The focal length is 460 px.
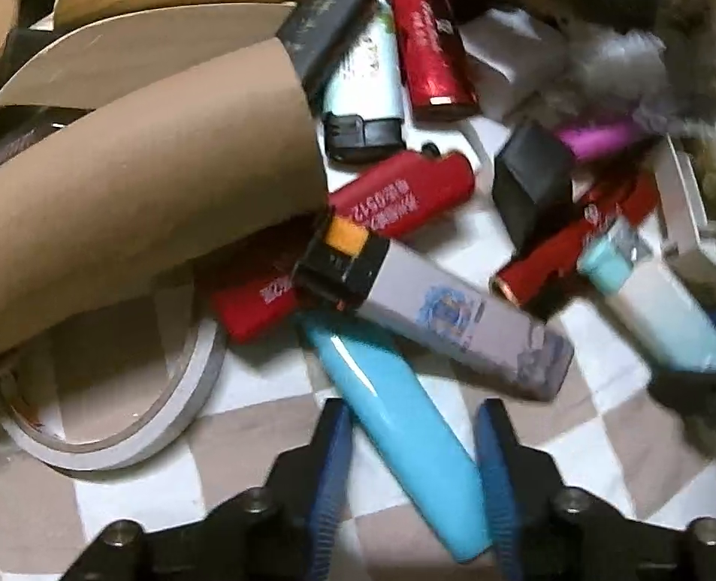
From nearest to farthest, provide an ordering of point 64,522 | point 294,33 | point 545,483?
point 545,483
point 64,522
point 294,33

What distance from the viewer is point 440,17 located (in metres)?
0.149

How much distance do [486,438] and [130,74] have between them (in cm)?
14.1

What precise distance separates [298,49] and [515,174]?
0.079 metres

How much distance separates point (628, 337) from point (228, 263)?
0.131 meters

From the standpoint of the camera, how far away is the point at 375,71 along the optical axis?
0.136m

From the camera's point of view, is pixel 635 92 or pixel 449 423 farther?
pixel 635 92

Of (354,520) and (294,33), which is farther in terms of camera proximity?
(294,33)

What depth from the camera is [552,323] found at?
13.7cm

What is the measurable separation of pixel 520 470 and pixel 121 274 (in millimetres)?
96

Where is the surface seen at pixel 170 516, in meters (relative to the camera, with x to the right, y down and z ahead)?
(-0.052, 0.060, 0.106)

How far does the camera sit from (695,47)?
0.111m

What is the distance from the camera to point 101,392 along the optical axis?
0.111 m

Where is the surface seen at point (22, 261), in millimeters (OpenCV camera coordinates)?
(-74, -6, 81)

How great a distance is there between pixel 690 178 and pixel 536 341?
0.103m

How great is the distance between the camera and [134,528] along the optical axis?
6.9 centimetres

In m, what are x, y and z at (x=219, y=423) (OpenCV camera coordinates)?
(-0.038, 0.036, 0.117)

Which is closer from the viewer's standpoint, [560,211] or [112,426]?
[112,426]

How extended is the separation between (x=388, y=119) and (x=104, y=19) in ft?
0.328

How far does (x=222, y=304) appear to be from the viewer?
11.6 cm

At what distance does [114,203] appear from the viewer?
8.4 cm

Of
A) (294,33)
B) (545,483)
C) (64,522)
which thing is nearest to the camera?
(545,483)

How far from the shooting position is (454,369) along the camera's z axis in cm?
12.9
